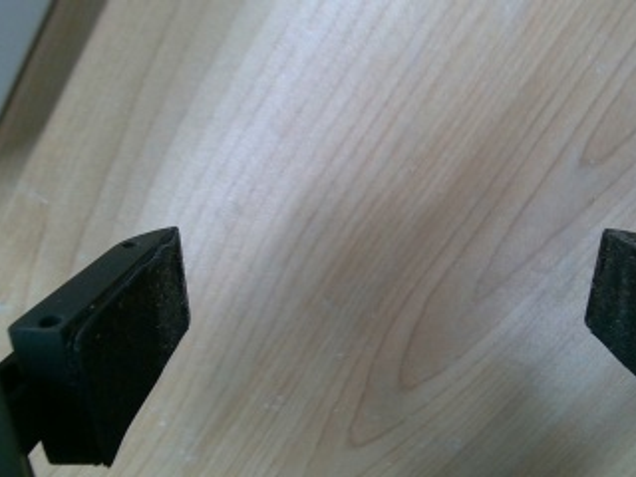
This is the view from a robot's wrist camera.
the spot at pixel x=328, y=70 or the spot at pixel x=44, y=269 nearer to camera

The spot at pixel x=328, y=70.

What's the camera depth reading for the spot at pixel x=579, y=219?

12 centimetres.

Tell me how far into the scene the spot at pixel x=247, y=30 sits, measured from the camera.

13 centimetres.

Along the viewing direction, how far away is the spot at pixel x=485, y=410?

14 centimetres.

